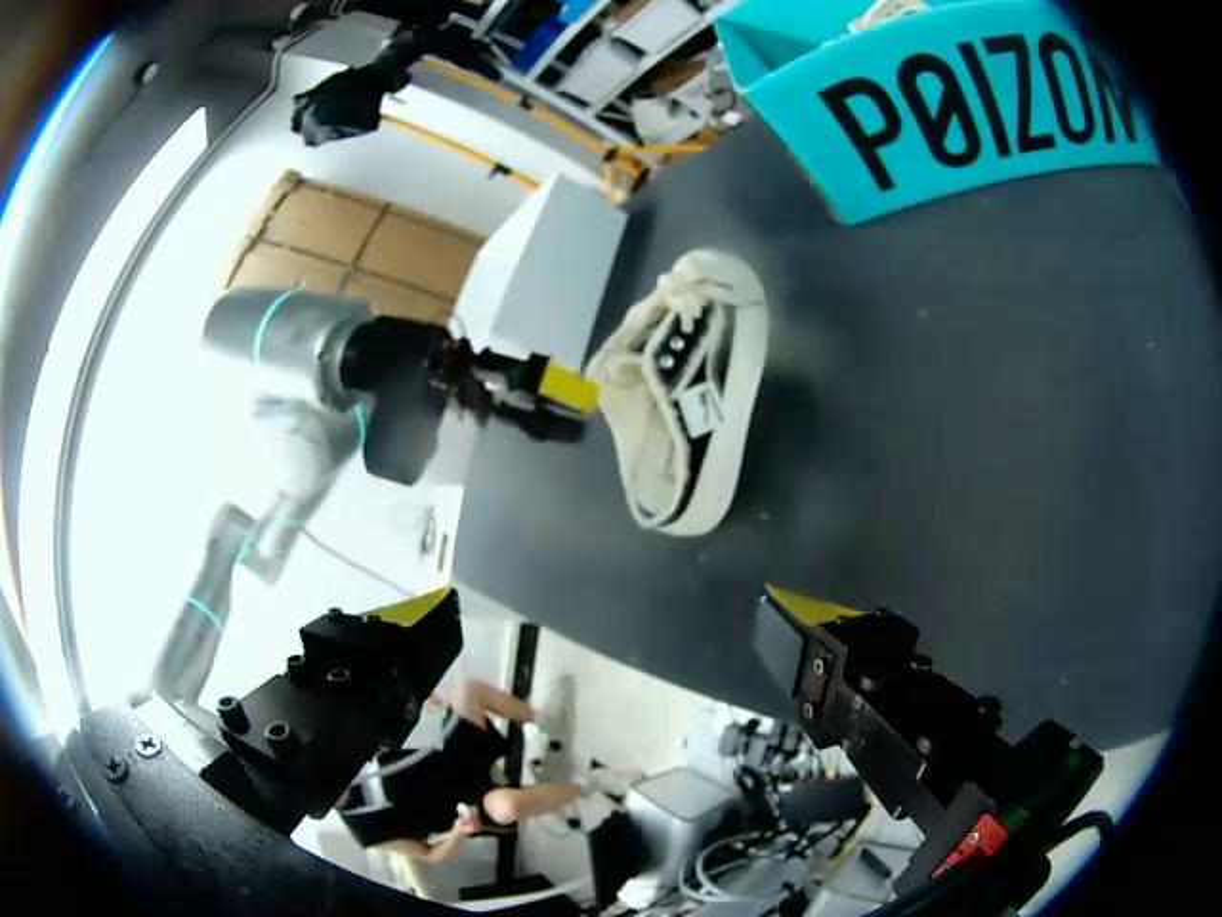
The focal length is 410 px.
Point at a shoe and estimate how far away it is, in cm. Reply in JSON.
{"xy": [676, 373], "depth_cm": 28.0}
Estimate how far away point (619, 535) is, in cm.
40.0
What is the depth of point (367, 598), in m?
1.365
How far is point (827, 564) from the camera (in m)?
0.229
